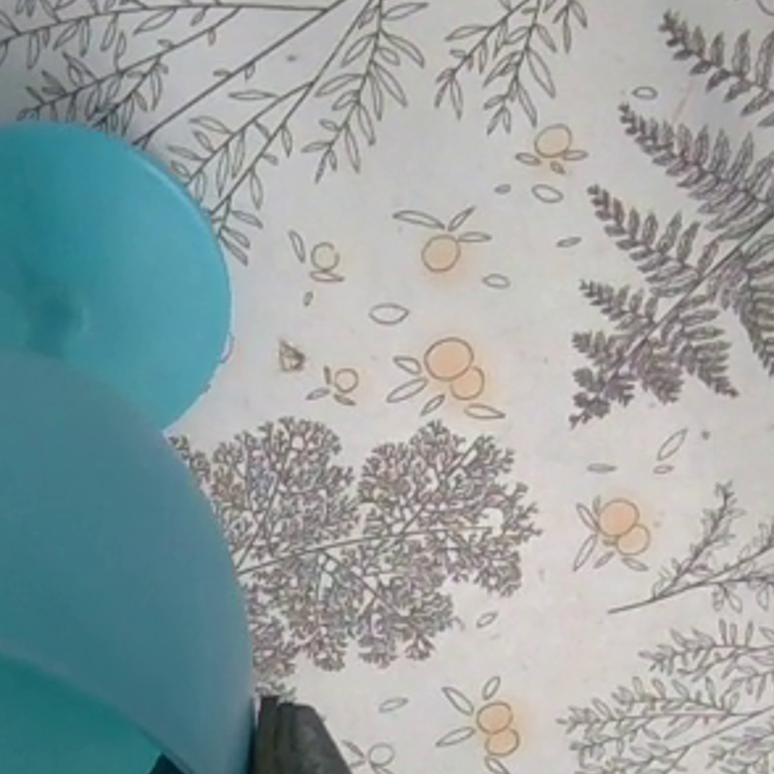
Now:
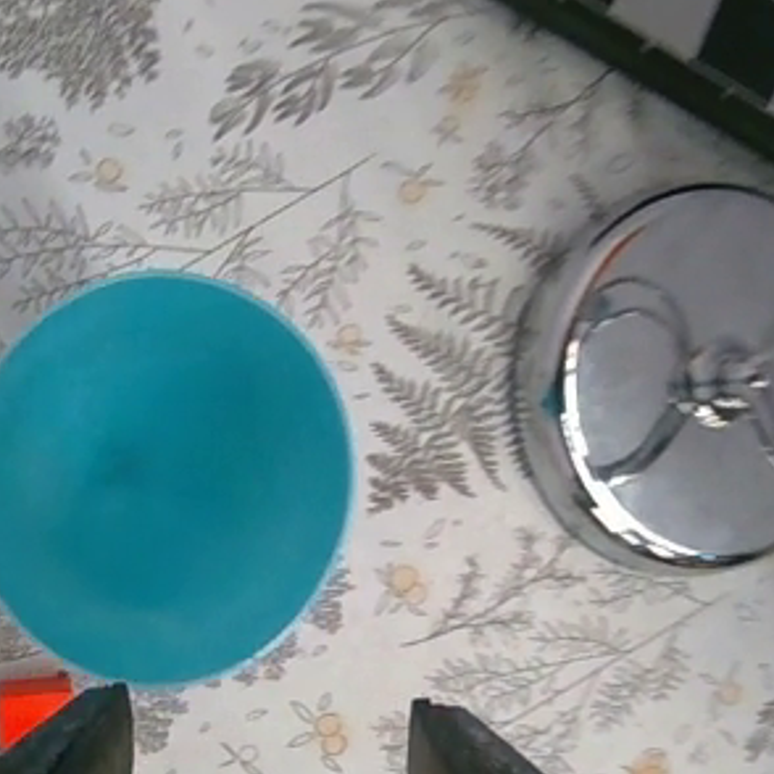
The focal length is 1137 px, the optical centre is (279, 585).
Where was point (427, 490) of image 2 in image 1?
[664, 387]
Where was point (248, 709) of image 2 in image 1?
[381, 698]
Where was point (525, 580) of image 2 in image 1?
out of view
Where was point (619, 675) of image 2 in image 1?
out of view
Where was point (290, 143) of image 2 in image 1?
out of view
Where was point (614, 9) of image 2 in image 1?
out of view
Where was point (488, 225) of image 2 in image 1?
out of view
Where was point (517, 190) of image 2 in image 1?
out of view
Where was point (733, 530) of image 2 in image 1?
out of view
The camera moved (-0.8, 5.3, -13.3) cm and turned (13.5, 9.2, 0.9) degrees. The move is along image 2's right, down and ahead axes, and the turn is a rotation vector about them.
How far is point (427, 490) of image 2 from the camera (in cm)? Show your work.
Match in image 1: (664, 387)
Lens distortion: small
Corrected for the turn = (664, 387) rotated by (-13.5, -9.2, -0.9) degrees = (464, 656)
Disparity in y = 656 − 490 = 166 px
Pixels from centre = 656 − 585 = 71 px
Depth = (focal length × move down − pixels from centre × move ahead) ÷ disparity = (1137 × 5.3 − 71 × (-13.3)) ÷ 166 = (6026.1 − (-944.3)) ÷ 166 = 6970.4 ÷ 166 = 42.0 cm
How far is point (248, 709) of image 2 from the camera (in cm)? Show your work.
Match in image 1: (381, 698)
Lens distortion: small
Corrected for the turn = (381, 698) rotated by (-13.5, -9.2, -0.9) degrees = (202, 980)
Disparity in y = 980 − 709 = 271 px
Pixels from centre = 980 − 585 = 395 px
Depth = (focal length × move down − pixels from centre × move ahead) ÷ disparity = (1137 × 5.3 − 395 × (-13.3)) ÷ 271 = (6026.1 − (-5253.5)) ÷ 271 = 11279.6 ÷ 271 = 41.6 cm
